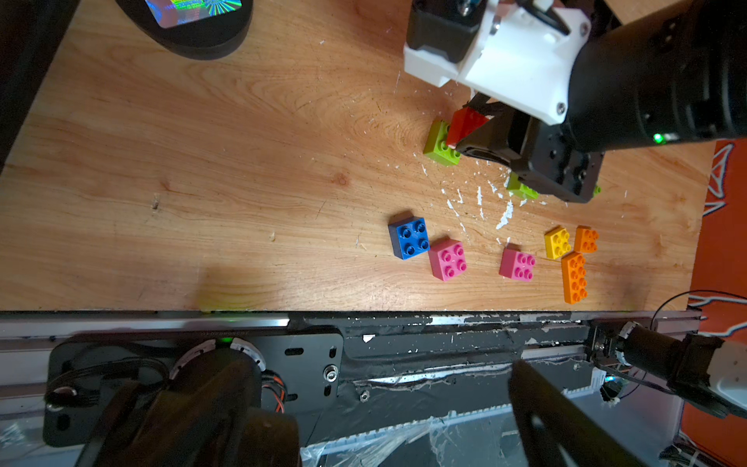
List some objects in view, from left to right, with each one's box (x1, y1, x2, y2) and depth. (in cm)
black plastic object: [116, 0, 253, 60], 17.5 cm
blue toy brick: [388, 217, 430, 260], 25.1 cm
black plastic object: [406, 0, 487, 63], 11.9 cm
pink toy brick: [428, 239, 467, 281], 26.8 cm
black plastic object: [456, 95, 603, 203], 15.0 cm
pink toy brick: [500, 249, 536, 282], 30.9 cm
black plastic object: [516, 0, 571, 36], 12.1 cm

